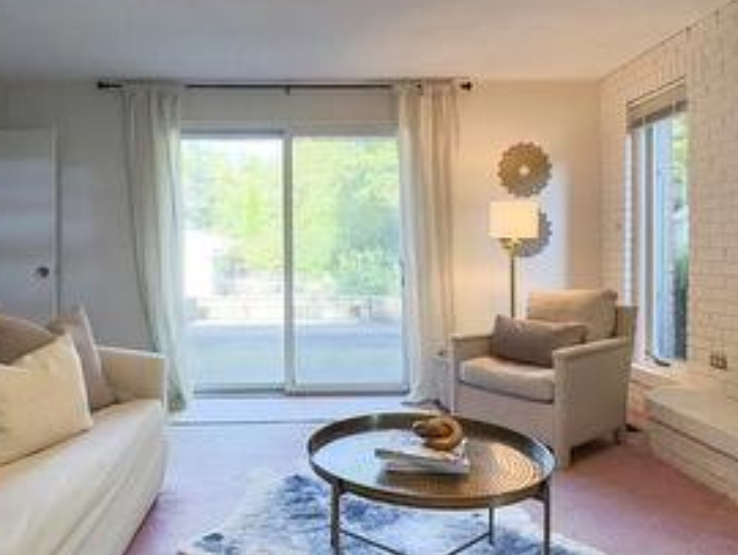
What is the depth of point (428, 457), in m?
1.98
